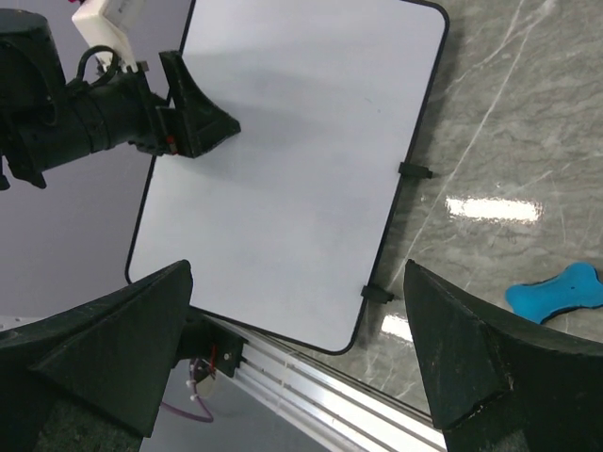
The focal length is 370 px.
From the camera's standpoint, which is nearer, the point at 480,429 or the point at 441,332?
the point at 480,429

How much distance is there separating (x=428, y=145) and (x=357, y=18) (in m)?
0.17

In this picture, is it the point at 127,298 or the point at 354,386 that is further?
the point at 354,386

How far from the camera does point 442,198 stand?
0.41 m

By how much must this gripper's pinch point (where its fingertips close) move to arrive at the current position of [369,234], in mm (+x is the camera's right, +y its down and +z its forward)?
(74, -7, 269)

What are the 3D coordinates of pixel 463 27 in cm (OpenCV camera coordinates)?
(17.6, -22.5, 41.9)

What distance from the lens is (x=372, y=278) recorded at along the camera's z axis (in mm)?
421

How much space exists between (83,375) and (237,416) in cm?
59.4

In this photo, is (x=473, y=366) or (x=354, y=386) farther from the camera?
(x=354, y=386)

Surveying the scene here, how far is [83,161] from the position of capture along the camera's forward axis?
75.7cm

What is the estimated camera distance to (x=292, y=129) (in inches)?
17.24

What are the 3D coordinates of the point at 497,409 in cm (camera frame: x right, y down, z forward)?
(3.8, 3.7, 7.4)

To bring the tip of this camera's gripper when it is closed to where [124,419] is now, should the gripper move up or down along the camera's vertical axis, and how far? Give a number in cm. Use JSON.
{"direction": "down", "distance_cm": 3.4}

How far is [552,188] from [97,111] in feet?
1.38

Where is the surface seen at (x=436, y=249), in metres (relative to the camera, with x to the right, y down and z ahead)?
(0.141, 0.028, 0.408)

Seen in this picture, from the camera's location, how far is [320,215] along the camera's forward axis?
42.8 cm

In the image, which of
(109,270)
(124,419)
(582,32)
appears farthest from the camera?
(109,270)

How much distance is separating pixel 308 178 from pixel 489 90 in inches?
8.49

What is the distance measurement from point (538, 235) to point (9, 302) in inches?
34.43

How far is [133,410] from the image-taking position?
0.334 ft

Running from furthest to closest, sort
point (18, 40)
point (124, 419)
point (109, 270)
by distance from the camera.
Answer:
point (109, 270), point (18, 40), point (124, 419)

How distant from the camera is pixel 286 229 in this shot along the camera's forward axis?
434mm

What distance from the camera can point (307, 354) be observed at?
1.697 feet

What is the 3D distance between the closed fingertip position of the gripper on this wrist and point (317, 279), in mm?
281

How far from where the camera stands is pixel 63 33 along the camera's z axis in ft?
2.33

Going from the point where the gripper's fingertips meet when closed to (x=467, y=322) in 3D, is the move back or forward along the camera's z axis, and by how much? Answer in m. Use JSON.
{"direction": "back", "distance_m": 0.062}

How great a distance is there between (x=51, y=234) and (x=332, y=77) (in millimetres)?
649
